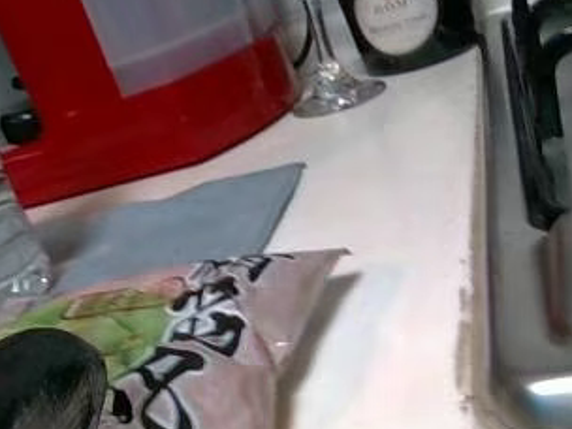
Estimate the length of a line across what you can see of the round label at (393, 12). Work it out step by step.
Physical span ≈ 5.3 cm
Edge pixels: (354, 12), (437, 12)
Span in pixels = 437 − 354 = 83 px
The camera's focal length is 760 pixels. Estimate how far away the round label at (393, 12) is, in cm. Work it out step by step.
Depth = focal length × physical span / span in pixels = 760 × 5.3 / 83 = 48.5 cm
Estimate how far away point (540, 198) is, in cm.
22.6
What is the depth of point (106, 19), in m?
0.432
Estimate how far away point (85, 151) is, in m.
0.469
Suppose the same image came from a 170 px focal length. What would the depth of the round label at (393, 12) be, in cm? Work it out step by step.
Depth = focal length × physical span / span in pixels = 170 × 5.3 / 83 = 10.9 cm
